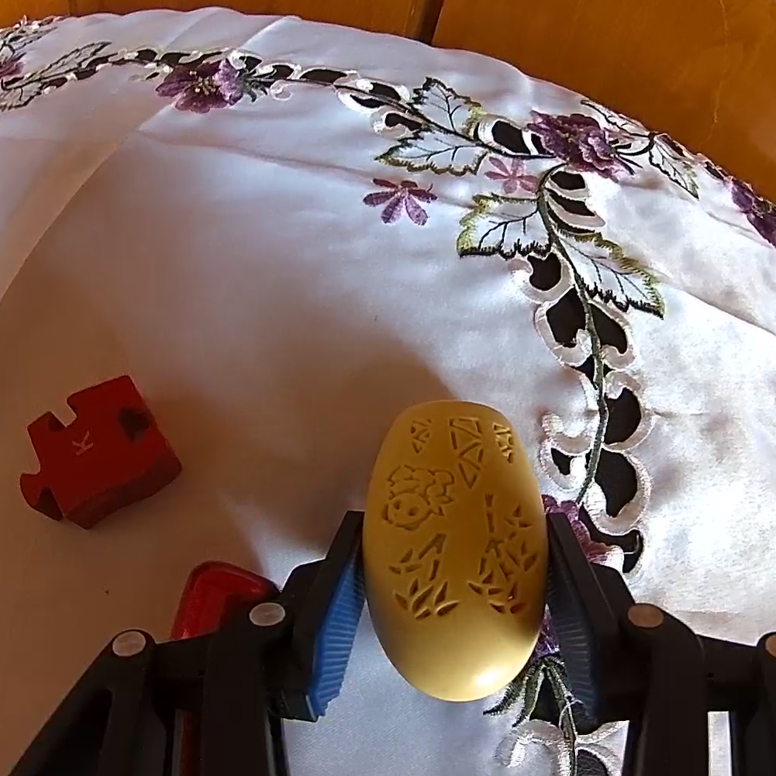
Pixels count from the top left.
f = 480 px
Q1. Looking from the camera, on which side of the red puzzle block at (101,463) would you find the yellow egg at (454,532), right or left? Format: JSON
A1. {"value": "right"}

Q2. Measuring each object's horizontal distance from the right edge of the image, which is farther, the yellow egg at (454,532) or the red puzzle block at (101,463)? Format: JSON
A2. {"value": "the red puzzle block"}

